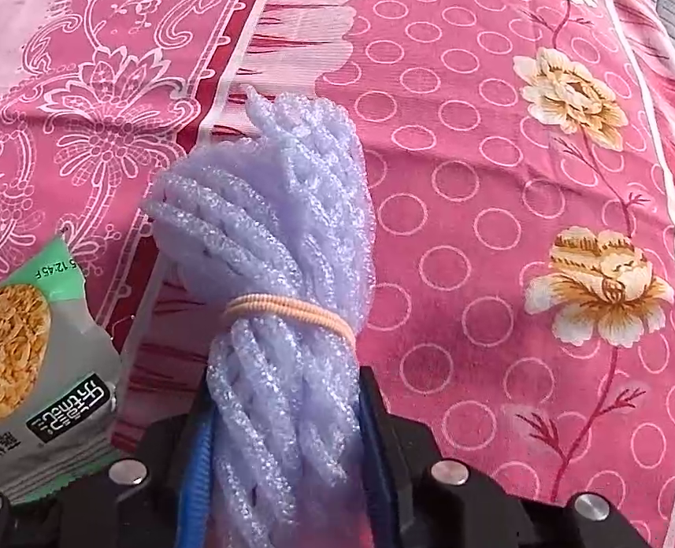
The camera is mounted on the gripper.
Which of the point at 21,349 and the point at 231,42 is at the greater distance from the camera? That's the point at 231,42.
Which of the point at 63,125 and the point at 532,322 is at the greater distance from the camera? That's the point at 63,125.
Which of the point at 668,329 and the point at 421,34 is at the greater distance from the camera? That's the point at 421,34.
Any idea how far the point at 21,349 is from the point at 63,125? Measure in inches. 4.4 inches
